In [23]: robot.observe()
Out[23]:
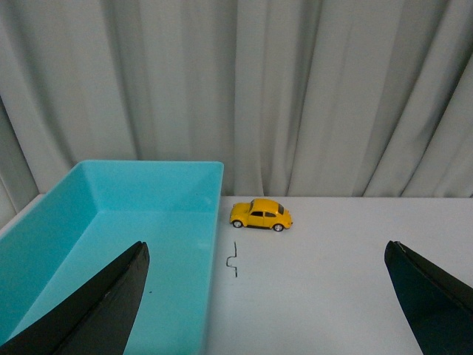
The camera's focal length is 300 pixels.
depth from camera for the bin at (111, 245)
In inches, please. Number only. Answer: 18.4
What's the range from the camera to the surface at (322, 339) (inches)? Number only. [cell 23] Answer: 13.6
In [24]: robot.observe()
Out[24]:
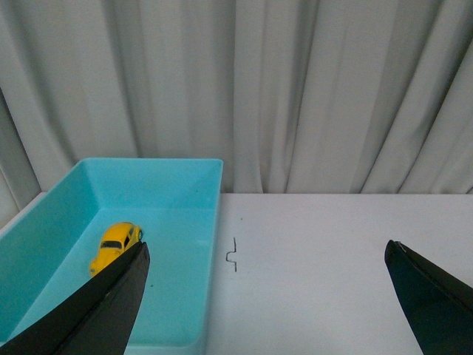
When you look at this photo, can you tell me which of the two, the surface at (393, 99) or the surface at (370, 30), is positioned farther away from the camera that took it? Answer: surface at (393, 99)
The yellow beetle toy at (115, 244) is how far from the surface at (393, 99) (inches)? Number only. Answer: 19.8
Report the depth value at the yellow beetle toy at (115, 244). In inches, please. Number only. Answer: 16.3
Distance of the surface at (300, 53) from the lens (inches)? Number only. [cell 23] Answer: 17.8
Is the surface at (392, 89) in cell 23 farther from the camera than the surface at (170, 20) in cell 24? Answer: yes
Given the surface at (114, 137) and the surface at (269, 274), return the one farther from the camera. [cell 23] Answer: surface at (114, 137)
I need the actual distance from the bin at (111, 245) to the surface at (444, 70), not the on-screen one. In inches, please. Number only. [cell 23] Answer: 23.0
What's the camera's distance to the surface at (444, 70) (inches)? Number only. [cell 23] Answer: 17.6
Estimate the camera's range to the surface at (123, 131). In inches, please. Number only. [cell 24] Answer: 20.0
